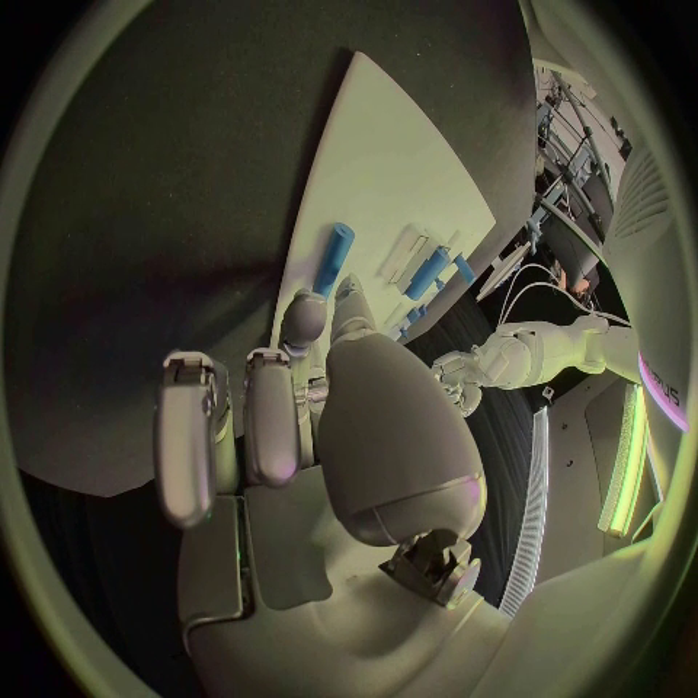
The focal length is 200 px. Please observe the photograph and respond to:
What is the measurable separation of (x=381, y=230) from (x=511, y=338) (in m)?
0.375

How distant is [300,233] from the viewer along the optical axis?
109 millimetres

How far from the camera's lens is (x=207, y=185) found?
62 mm

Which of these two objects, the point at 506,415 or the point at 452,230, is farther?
the point at 506,415

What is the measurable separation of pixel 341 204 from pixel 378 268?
0.298 ft

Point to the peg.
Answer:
(335, 255)

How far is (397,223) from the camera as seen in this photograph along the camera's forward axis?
0.153 m

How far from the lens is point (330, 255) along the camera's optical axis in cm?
12.3

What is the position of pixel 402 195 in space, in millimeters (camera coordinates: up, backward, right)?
(95, -131, 45)

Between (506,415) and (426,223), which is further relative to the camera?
(506,415)

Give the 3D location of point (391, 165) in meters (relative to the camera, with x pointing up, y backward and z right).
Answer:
(0.096, -0.105, 0.031)

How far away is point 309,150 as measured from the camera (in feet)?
0.255

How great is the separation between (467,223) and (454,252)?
0.135 feet

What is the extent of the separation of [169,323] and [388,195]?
0.545 feet

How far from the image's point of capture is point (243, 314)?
0.445 ft

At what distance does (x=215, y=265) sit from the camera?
94 millimetres

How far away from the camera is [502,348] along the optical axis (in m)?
0.332

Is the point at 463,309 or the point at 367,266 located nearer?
the point at 367,266
